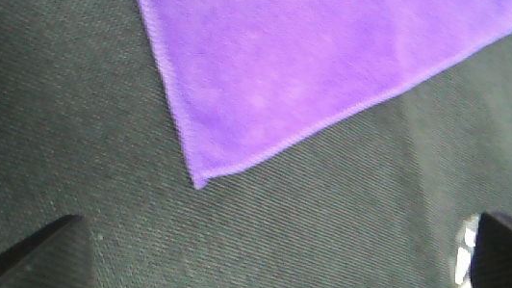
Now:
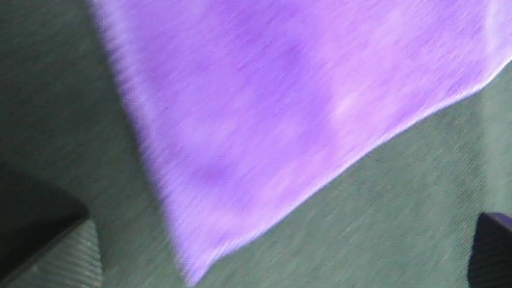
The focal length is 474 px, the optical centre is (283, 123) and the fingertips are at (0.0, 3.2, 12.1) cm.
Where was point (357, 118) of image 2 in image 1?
[307, 103]
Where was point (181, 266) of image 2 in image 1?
[191, 174]
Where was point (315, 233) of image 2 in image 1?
[283, 182]
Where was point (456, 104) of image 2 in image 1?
[385, 103]
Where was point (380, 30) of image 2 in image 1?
[319, 46]
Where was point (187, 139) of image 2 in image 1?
[193, 96]
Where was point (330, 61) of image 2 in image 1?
[284, 62]
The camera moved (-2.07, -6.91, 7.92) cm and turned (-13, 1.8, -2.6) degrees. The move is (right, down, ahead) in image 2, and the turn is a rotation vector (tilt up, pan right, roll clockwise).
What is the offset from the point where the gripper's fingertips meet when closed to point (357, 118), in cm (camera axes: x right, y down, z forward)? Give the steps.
Match in image 1: (307, 103)
Lens distortion: small
With the camera's turn undone = (307, 103) rotated by (13, -1.8, 2.6) degrees = (296, -7)
Disparity in y = -7 - 118 = -125 px
Pixels from centre = -7 - 123 = -130 px
Depth = (focal length * move down - pixels from centre * move ahead) / disparity = (474 * (-6.91) - (-130) * 7.92) / (-125) = (-3275.34 - (-1029.6)) / (-125) = -2245.74 / (-125) = 18.0 cm
Right of the camera = (x - centre x) * depth / focal length = (357 - 283) * 18.0 / 474 = 2.8 cm
Down from the camera = (y - centre y) * depth / focal length = (118 - 123) * 18.0 / 474 = -0.2 cm
Offset = (right, down, depth) - fingertips = (2.8, -0.2, 18.0) - (0.0, 3.2, 12.1) = (2.8, -3.4, 5.9) cm
Between the fingers? no
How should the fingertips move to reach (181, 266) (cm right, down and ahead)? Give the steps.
Match in image 1: (191, 174)
Lens distortion: small
With the camera's turn undone = (191, 174) rotated by (13, -1.8, 2.6) degrees = (175, 61)
Disparity in y = 61 - 266 = -205 px
Pixels from centre = 61 - 123 = -62 px
Depth = (focal length * move down - pixels from centre * move ahead) / disparity = (474 * (-6.91) - (-62) * 7.92) / (-205) = (-3275.34 - (-491.04)) / (-205) = -2784.3 / (-205) = 13.6 cm
Right of the camera = (x - centre x) * depth / focal length = (181 - 283) * 13.6 / 474 = -2.9 cm
Down from the camera = (y - centre y) * depth / focal length = (266 - 123) * 13.6 / 474 = 4.1 cm
Offset = (right, down, depth) - fingertips = (-2.9, 4.1, 13.6) - (0.0, 3.2, 12.1) = (-2.9, 0.9, 1.5) cm
Between the fingers? maybe
